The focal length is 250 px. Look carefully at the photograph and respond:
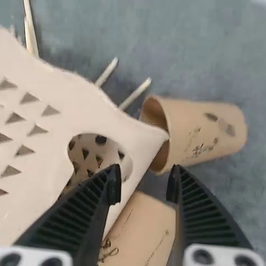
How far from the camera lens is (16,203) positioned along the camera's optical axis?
0.17m

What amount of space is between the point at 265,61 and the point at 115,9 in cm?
18.7

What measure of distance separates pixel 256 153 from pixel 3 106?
0.26 m

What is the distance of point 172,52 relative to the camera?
0.28 metres

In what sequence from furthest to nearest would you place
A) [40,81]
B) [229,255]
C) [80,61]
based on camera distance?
[80,61] > [40,81] > [229,255]

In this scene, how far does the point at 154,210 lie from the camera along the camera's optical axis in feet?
0.71

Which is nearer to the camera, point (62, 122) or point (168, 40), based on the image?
point (62, 122)

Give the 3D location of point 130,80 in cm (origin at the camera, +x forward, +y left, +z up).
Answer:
(27.4, 0.3, 5.7)

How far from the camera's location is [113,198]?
12.0 centimetres

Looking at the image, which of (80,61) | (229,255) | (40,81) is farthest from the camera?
(80,61)

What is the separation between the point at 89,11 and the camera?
0.28 meters

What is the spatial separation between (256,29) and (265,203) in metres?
0.21

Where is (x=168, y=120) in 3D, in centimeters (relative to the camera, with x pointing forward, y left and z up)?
(20.4, -2.9, 1.0)

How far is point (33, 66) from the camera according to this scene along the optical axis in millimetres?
181

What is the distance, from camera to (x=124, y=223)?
0.21 metres

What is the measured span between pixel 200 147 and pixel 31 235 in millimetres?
165

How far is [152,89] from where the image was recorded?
0.28 metres

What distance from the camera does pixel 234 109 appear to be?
24.6 cm

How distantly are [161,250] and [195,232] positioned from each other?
0.456 feet

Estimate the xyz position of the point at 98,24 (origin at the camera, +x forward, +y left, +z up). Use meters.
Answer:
(0.279, 0.038, 0.121)

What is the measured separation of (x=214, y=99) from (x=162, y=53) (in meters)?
0.08

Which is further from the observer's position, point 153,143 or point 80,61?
point 80,61
